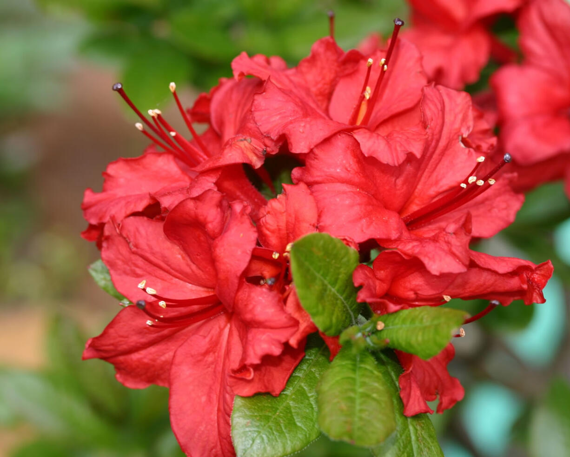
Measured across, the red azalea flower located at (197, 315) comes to five centimetres.
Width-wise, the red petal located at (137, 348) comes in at two centimetres.
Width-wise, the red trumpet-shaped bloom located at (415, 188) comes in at five centimetres.
